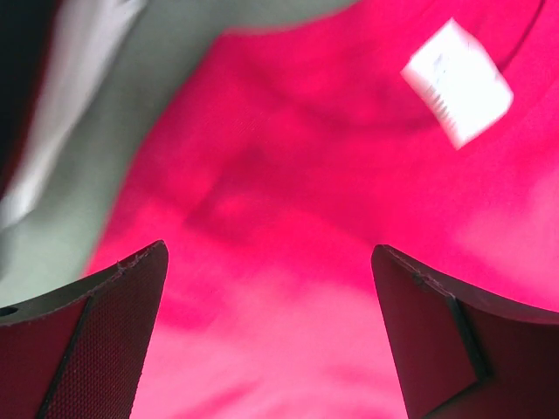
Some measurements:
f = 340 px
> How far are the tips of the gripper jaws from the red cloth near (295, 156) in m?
0.044 m.
